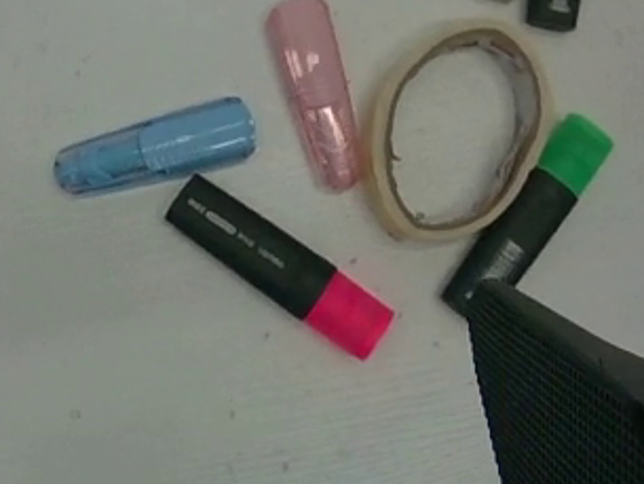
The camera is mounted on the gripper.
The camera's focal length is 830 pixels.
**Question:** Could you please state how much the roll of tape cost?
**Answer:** The price of the roll of tape cannot be determined from the photo.

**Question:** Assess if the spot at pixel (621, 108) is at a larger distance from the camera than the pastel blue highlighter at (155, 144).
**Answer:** Yes.

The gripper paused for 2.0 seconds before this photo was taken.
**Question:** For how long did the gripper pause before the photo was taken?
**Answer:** The gripper paused for 2.0 seconds.

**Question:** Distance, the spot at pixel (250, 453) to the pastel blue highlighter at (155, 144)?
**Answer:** About 136 millimeters.

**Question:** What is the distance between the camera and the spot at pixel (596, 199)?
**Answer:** About 393 millimeters.

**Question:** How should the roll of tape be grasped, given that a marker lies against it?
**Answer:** Grip its free rim gently.

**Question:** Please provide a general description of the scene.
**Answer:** Several markers and a roll of beige tape lie on a pale surface. Two of the markers have black bodies with a bright pink or green end, while two other pen-like items are pastel blue and pink. A dark, textured gripper finger extends into view from the lower right.

